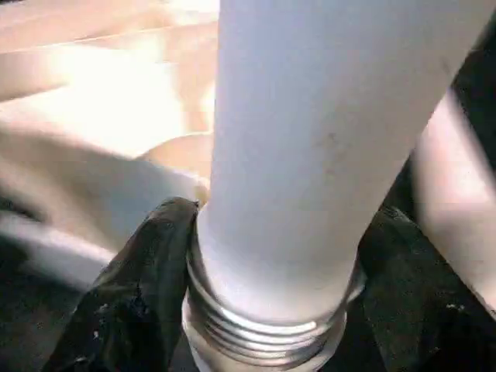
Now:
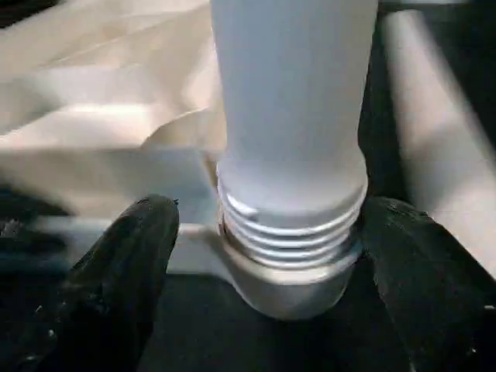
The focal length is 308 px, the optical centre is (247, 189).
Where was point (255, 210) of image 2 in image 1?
moved
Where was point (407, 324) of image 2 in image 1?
on the gripper
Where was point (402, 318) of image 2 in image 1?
on the gripper
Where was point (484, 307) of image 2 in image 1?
on the gripper
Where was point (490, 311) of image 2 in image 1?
on the gripper
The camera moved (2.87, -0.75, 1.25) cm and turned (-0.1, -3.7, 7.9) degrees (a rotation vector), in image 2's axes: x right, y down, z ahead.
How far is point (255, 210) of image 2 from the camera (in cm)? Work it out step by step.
In image 1: it moved, so can't triangulate
Depth by eye ≈ 8.0 cm
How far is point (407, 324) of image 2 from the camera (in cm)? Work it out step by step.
In image 1: it moves with the camera, so can't triangulate
Depth by eye ≈ 7.4 cm
